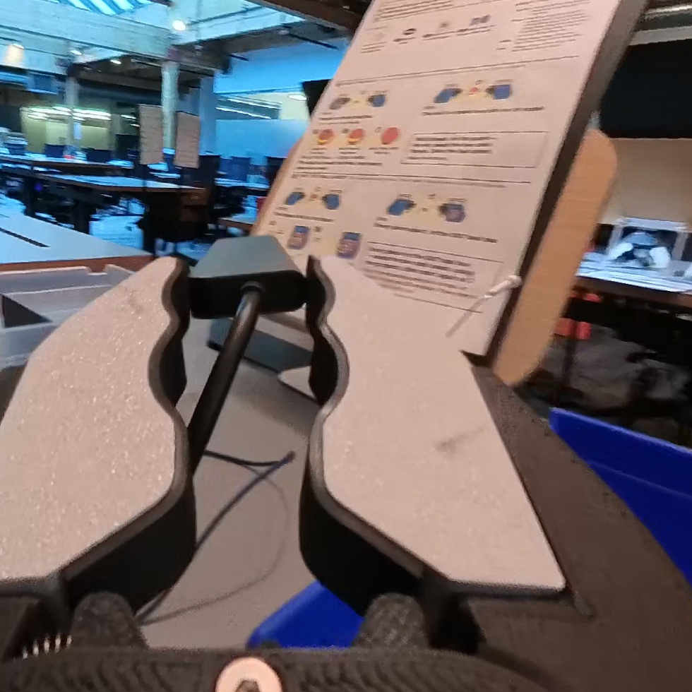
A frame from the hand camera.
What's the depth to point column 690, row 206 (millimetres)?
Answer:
Estimated at 1551 mm.
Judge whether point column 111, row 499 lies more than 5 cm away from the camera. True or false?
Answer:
True.
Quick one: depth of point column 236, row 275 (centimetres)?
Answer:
Around 12.1 cm.
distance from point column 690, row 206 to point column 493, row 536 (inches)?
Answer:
They're about 67.9 in apart.
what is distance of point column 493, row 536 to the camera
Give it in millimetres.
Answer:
74 mm.
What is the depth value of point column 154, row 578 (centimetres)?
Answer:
Somewhere near 7.3 cm.
